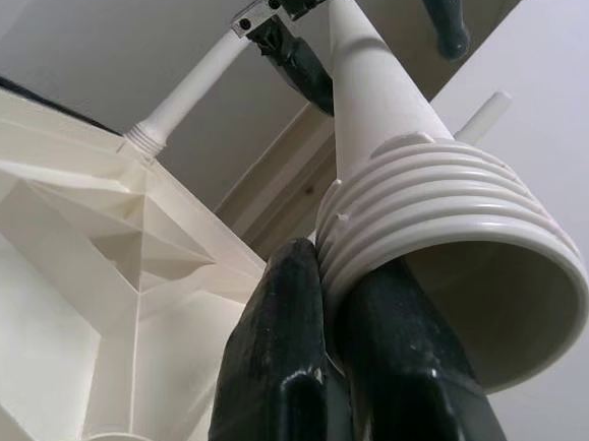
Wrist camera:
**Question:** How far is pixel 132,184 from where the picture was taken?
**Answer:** 433 millimeters

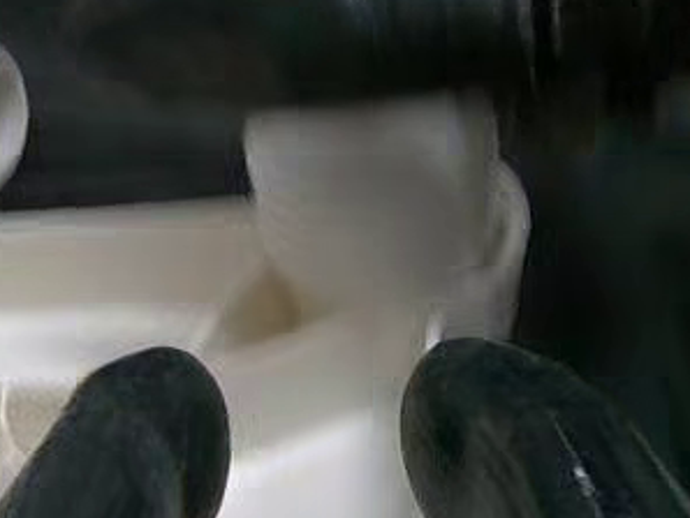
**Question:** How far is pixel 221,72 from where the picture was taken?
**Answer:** 134 millimeters

